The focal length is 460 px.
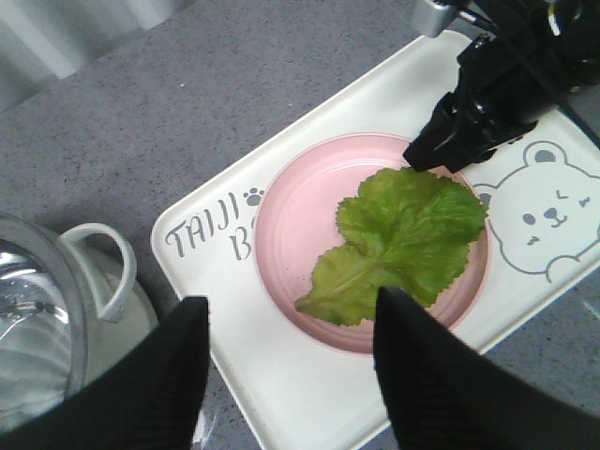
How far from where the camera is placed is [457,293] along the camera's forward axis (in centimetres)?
37.5

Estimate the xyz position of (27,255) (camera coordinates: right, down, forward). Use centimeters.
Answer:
(-18.5, 3.5, 33.5)

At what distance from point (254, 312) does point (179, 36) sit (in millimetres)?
339

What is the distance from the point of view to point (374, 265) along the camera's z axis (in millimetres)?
387

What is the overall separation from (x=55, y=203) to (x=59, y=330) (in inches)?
5.77

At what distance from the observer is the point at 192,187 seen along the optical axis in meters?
0.46

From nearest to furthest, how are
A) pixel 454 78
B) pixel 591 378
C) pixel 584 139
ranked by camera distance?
pixel 591 378 → pixel 584 139 → pixel 454 78

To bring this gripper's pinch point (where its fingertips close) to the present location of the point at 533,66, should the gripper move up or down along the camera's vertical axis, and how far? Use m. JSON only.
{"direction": "up", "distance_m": 0.114}

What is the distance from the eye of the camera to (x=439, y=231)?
1.242 feet

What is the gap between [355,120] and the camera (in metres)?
0.46

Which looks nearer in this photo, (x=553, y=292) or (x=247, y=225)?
(x=553, y=292)

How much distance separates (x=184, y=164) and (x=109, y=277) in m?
0.17

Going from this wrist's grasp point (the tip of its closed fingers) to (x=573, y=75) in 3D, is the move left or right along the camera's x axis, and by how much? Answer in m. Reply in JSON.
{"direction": "right", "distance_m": 0.165}

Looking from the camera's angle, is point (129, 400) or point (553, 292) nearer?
point (129, 400)

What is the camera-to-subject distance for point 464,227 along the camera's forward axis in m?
0.38

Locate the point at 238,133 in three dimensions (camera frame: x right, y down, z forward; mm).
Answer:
(-49, -75, 479)

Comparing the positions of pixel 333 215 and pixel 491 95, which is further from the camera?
pixel 333 215

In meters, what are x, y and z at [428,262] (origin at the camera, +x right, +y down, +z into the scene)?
(0.112, 0.045, 0.367)

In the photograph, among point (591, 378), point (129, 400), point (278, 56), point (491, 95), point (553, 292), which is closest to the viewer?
point (129, 400)

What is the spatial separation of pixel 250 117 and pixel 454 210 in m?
0.22

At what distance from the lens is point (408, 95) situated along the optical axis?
1.502 ft

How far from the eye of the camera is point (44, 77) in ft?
1.86

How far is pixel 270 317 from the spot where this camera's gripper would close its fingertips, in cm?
28.7

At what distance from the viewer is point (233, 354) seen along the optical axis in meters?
0.39

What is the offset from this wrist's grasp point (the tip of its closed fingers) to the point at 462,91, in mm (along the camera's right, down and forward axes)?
(119, -108, 194)

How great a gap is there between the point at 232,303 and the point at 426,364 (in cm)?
33.7

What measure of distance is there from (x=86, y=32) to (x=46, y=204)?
0.723 ft
